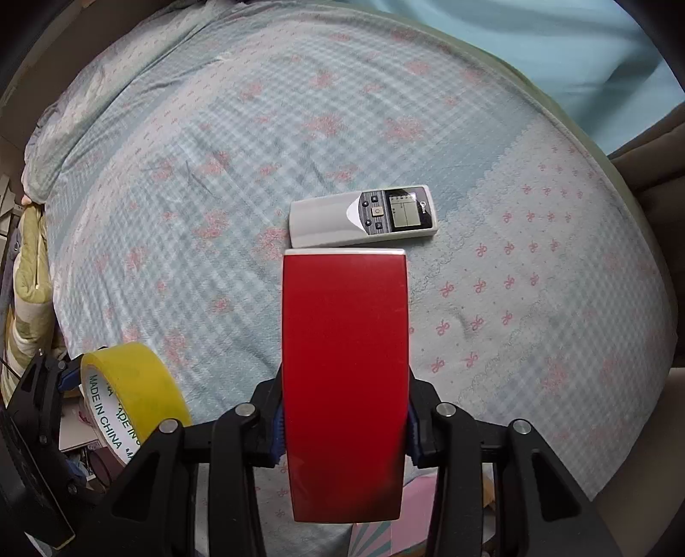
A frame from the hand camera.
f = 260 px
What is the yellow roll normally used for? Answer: It is tape, normally used for sealing or sticking things together.
Am I right that the spot at pixel 324,304 is closer to the camera than the spot at pixel 232,321, or not? Answer: yes
How far away does the white remote at 364,217 sit from the point where this was shot, in centimetres? No need to be exact. Answer: approximately 26 cm
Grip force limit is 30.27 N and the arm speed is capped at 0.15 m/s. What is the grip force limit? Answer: The grip force limit is 30.27 N.
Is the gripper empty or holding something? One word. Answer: Holding
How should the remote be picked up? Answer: Grip it gently by its long sides, avoiding pressure on the screen and buttons.
